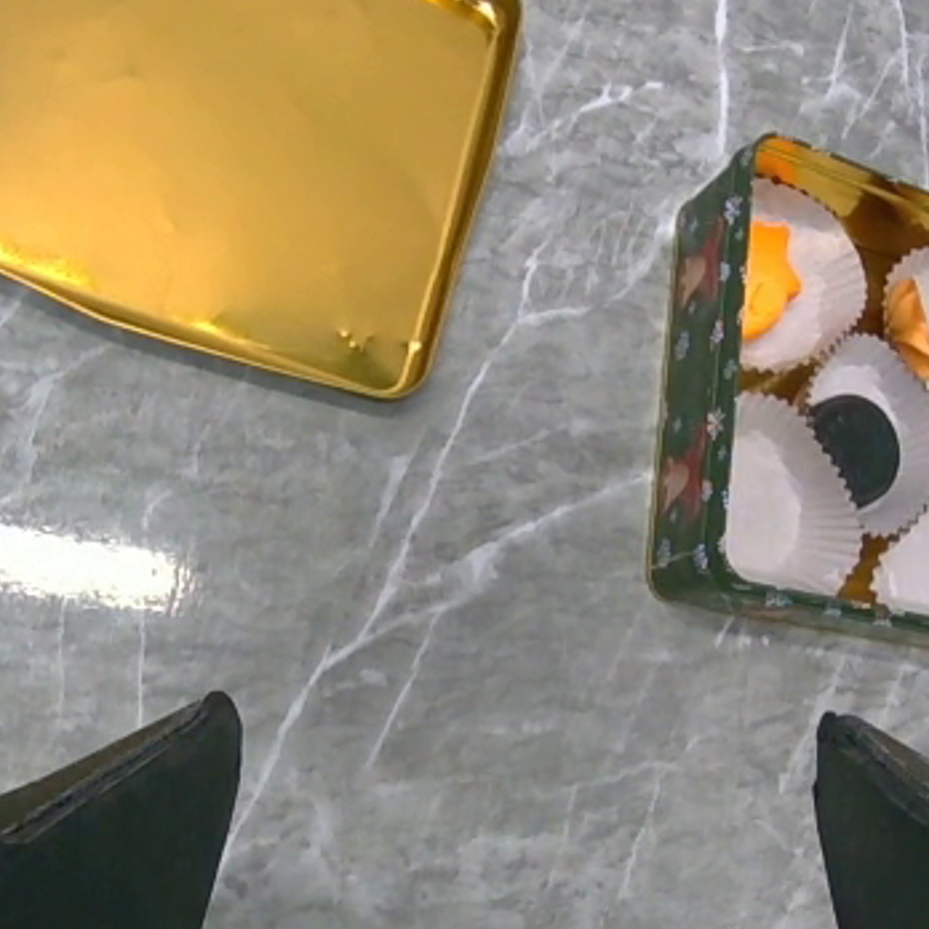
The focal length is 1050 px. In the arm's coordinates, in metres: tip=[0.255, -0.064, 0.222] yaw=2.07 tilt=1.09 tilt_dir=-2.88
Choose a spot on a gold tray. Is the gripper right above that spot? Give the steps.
Gold tray: at (228, 158)
Spot straight below the gripper: (285, 755)
Gap right in the image ≈ -0.031 m
Gap up in the image ≈ 0.199 m
Image right, in the arm's axes = (cos(yaw), sin(yaw)) = (cos(2.07), sin(2.07)) = (-0.479, 0.878)
Image up, in the arm's axes = (-sin(yaw), cos(yaw)) = (-0.878, -0.479)
Move = gap right · image right + gap up · image up = -0.031 · (-0.479, 0.878) + 0.199 · (-0.878, -0.479) = (-0.160, -0.123) m
Target = tip + move = (0.255, -0.064) + (-0.160, -0.123) = (0.095, -0.187) m
Length of the move = √((-0.160)² + (-0.123)²) = 0.202 m
Lined up (within 0.02 m)? 0.202 ≥ 0.02, so no
